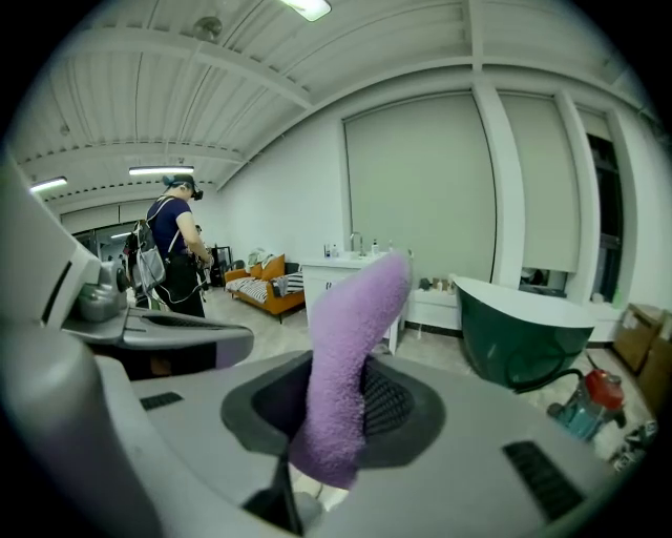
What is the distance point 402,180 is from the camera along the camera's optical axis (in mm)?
1447

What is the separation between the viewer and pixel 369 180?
164.4cm

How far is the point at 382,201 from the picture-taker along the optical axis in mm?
1617

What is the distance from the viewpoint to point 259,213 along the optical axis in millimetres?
2691

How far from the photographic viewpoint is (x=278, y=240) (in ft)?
8.11

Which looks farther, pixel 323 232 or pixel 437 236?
pixel 323 232

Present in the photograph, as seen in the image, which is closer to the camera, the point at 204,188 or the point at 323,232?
the point at 323,232

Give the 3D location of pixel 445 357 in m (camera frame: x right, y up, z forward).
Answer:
(0.889, -0.705, 1.053)

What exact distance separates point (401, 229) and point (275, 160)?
2287mm

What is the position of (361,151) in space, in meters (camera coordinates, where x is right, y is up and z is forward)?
(0.294, 1.416, 1.606)

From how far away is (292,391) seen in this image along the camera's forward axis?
2.88 inches

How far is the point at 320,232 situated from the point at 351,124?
1473 mm

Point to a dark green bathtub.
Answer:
(526, 336)

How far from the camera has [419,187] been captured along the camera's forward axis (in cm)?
137.4

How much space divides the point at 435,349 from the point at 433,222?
3.890 ft

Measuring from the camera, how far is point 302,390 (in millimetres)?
82

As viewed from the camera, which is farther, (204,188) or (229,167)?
(204,188)

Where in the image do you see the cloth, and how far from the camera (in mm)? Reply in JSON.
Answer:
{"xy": [352, 347], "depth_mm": 83}

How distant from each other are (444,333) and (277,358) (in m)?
1.74
